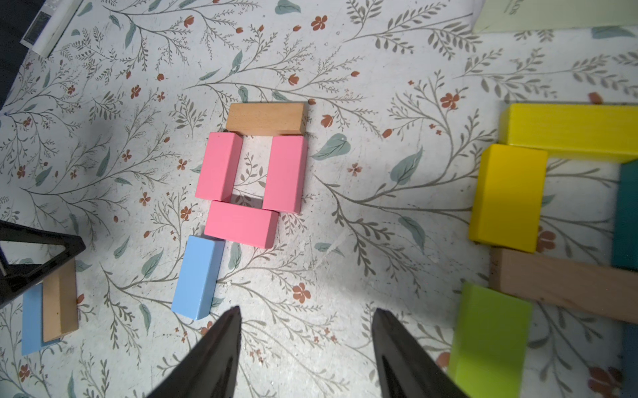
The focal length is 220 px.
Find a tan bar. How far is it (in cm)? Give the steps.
Pixel: (563, 286)
Edges: (560, 306), (569, 260)
Span in pixels = sqrt((569 - 560)^2 + (306 - 260)^2) = 47 px
True span ≈ 2.5 cm
Depth = focal length * true span / span in pixels = 220 * 2.5 / 47 = 11.7 cm
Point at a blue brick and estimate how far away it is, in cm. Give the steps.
Pixel: (199, 277)
Edges: (179, 272), (216, 281)
Span in pixels = sqrt((216 - 179)^2 + (281 - 272)^2) = 38 px
True span ≈ 3.2 cm
Depth = focal length * true span / span in pixels = 220 * 3.2 / 38 = 18.5 cm
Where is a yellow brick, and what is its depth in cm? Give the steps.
Pixel: (507, 196)
Edges: (501, 246), (517, 146)
Span in pixels = sqrt((517 - 501)^2 + (246 - 146)^2) = 101 px
True span ≈ 6.1 cm
Depth = focal length * true span / span in pixels = 220 * 6.1 / 101 = 13.3 cm
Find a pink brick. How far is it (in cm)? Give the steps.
Pixel: (219, 165)
Edges: (212, 200), (227, 132)
Span in pixels = sqrt((227 - 212)^2 + (200 - 132)^2) = 70 px
True span ≈ 6.0 cm
Depth = focal length * true span / span in pixels = 220 * 6.0 / 70 = 18.9 cm
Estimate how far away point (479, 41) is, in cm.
17.7
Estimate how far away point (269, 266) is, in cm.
18.9
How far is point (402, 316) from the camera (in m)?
0.15
